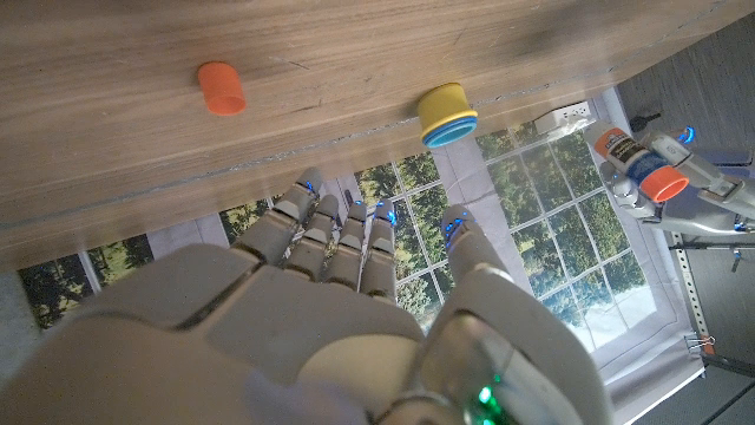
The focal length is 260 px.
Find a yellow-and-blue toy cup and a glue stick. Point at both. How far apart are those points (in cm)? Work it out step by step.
Yellow-and-blue toy cup: at (448, 115), depth: about 34.5 cm
Glue stick: at (637, 159), depth: about 25.4 cm
Offset in the image plane: about 17.5 cm
Depth offset = 34.5 - 25.4 = 9.1 cm
Distance = sqrt(offset in the image plane^2 + depth offset^2) = sqrt(17.5^2 + 9.1^2) = 19.7 cm
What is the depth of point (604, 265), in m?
0.816
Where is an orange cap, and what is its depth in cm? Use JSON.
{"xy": [220, 89], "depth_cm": 18.8}
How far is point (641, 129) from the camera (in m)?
1.711
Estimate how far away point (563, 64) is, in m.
0.432
